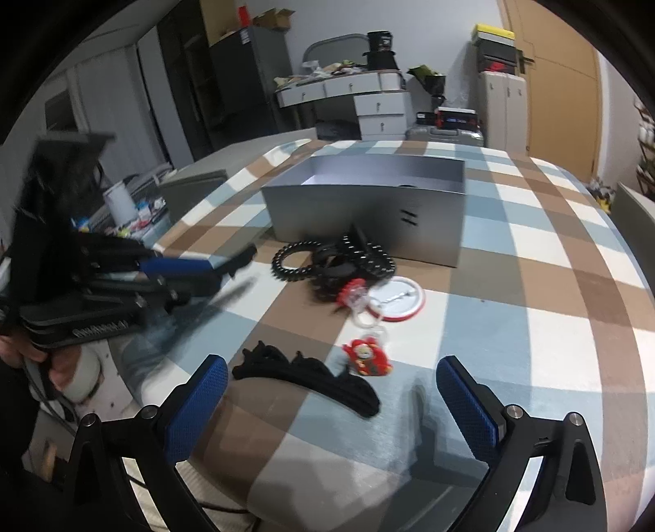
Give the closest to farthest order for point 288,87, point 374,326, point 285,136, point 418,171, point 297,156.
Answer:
point 374,326 < point 418,171 < point 297,156 < point 285,136 < point 288,87

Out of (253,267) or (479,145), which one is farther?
(479,145)

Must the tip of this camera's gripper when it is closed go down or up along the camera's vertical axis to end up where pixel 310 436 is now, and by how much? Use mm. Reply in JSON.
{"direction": "down", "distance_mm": 43}

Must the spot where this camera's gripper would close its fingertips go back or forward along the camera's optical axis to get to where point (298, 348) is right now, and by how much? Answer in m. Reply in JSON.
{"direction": "forward", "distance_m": 0.031}

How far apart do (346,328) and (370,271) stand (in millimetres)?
42

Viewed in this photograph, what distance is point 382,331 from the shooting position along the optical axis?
158mm

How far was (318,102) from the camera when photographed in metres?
1.834

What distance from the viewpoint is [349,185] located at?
0.185 m

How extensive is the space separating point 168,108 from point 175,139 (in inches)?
16.73

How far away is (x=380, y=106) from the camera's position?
1.368 m

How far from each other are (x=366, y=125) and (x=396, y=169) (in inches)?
63.46

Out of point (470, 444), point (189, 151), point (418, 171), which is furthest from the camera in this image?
point (189, 151)

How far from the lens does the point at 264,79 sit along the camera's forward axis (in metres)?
1.443

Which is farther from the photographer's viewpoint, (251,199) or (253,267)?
(251,199)

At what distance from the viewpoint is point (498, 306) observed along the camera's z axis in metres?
0.152

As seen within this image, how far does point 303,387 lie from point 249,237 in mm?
208

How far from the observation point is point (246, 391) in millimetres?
141

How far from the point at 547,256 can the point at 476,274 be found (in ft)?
0.299

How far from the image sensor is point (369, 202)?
0.613 feet

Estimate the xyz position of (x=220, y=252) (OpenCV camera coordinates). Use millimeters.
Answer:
(-134, -38, 276)

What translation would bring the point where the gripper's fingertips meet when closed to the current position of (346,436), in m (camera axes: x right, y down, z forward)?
(0.005, 0.041, -0.016)

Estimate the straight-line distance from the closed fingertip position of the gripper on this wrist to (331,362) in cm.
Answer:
2.2

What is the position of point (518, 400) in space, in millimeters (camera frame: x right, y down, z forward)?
(103, 65, 102)

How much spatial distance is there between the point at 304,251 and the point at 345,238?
73mm

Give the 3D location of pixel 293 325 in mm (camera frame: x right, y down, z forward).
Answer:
(-28, 29, 175)

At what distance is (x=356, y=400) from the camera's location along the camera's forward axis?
0.120 metres

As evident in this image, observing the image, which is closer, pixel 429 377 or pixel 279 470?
pixel 279 470
